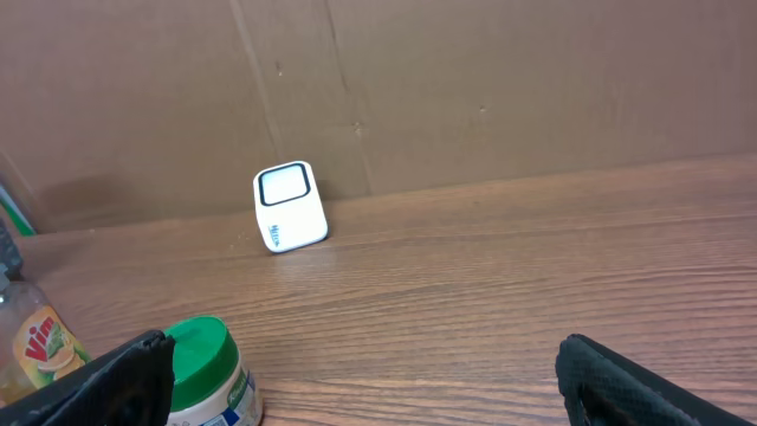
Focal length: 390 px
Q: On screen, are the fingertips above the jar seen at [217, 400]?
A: Yes.
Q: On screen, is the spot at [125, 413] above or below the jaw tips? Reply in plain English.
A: In the image, the spot at [125, 413] is below the jaw tips.
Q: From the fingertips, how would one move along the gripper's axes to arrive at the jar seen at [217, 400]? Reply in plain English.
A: 4.2 inches to the left, 5.9 inches down and 4.2 inches forward in the gripper frame.
